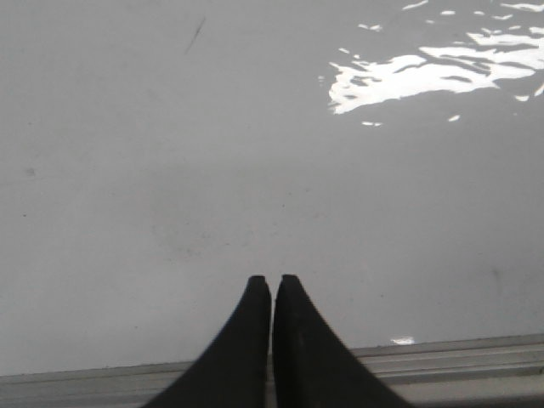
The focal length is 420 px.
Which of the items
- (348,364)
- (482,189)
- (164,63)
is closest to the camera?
(348,364)

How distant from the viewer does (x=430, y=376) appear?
14.4cm

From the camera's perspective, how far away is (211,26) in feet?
0.605

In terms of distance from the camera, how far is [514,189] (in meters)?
0.153

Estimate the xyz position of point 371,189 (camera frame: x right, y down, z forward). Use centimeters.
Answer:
(3.8, 0.1, 16.2)

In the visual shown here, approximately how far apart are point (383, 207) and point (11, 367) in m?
0.161

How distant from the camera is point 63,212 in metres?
0.180

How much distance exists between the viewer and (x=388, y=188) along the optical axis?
0.161 m

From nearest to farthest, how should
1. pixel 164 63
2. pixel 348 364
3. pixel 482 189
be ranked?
pixel 348 364
pixel 482 189
pixel 164 63

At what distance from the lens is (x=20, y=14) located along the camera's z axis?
7.84 inches

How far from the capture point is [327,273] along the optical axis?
0.524ft

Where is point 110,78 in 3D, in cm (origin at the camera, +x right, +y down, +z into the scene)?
(-7.2, -4.8, 18.7)

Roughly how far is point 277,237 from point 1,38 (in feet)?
0.526

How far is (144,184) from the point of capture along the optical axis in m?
0.178

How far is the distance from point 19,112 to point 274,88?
0.381ft

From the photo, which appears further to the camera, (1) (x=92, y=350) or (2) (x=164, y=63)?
(2) (x=164, y=63)

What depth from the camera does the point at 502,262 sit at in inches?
5.89

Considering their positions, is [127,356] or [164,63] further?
[164,63]

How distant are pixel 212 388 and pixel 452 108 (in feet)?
0.458

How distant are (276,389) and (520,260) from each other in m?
0.101

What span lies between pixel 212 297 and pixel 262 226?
3.4 cm

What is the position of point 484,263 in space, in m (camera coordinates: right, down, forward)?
(0.075, 0.027, 0.150)
